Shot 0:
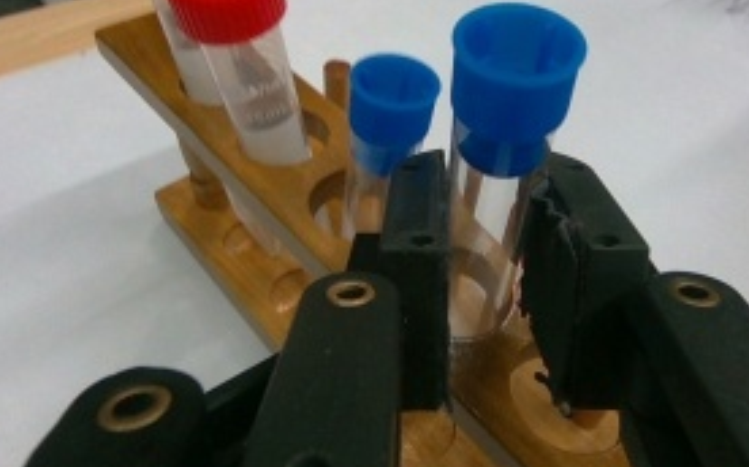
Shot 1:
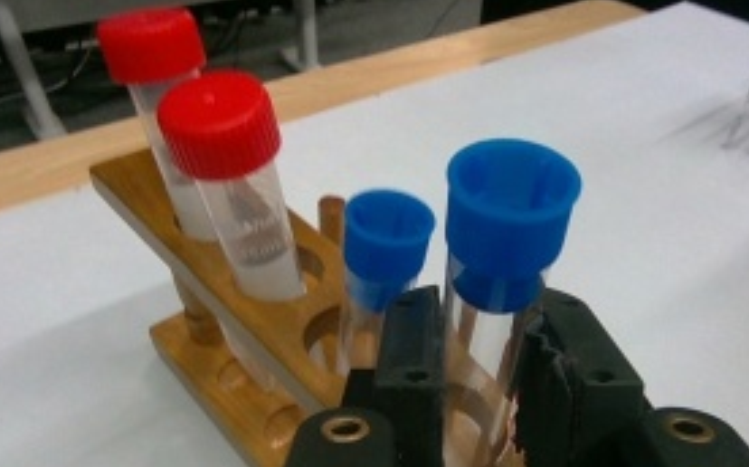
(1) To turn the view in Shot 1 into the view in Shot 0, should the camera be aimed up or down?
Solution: Down.
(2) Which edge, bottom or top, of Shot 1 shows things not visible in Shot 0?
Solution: Top.
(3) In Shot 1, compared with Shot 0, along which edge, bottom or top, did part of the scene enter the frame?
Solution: Top.
